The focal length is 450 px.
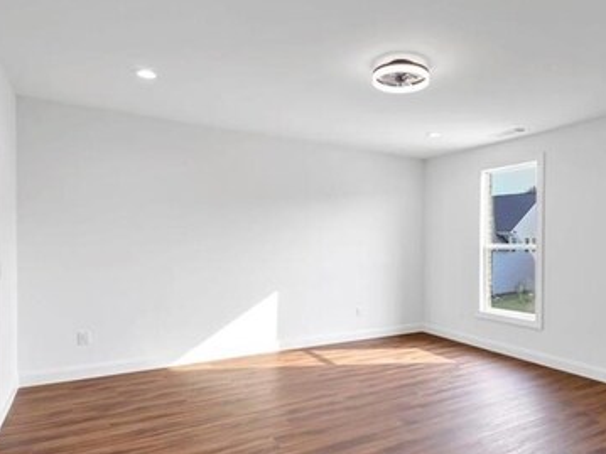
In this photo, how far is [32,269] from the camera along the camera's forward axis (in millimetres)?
4195

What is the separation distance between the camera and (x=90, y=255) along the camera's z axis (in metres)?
4.38

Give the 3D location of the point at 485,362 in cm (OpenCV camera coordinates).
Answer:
(193, 141, 459)

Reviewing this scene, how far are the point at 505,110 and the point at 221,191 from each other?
2936mm

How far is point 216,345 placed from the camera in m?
4.91

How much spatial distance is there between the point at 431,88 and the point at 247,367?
123 inches

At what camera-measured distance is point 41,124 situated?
423 centimetres

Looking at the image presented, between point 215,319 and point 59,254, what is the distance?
1.54m

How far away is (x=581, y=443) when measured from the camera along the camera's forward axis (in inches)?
106

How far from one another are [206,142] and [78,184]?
1.24 metres

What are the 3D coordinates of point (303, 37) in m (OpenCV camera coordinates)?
(0.01, -1.09, 2.61)

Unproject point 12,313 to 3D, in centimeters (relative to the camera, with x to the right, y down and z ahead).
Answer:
(-225, 67, 390)

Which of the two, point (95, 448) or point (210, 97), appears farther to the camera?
point (210, 97)

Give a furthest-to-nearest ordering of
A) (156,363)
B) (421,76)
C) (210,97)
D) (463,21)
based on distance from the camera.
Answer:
(156,363)
(210,97)
(421,76)
(463,21)

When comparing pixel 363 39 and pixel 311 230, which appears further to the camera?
pixel 311 230

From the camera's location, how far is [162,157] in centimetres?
467

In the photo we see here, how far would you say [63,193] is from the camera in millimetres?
4293

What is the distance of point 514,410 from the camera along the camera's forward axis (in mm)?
3251

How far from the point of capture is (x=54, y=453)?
2.91m

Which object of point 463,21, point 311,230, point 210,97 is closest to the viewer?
point 463,21

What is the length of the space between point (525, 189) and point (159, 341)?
4188 mm

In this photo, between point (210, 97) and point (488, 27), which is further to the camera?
point (210, 97)

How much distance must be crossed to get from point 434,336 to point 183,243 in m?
3.38
